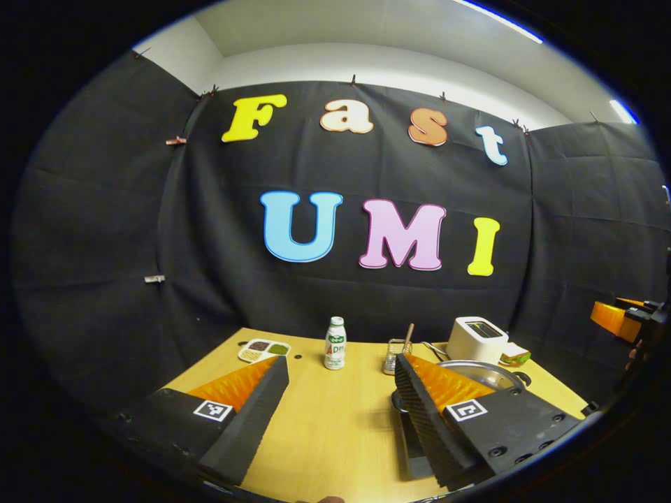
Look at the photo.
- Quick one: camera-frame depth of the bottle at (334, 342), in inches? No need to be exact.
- approx. 24 inches
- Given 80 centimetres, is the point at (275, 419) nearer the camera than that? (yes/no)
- yes
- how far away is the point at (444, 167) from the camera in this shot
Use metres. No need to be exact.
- approx. 0.88 metres
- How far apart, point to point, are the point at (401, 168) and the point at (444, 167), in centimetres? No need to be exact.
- approx. 21 centimetres
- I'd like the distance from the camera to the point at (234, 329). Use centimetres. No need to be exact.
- approx. 86 centimetres
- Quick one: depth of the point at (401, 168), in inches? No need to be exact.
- approx. 35 inches
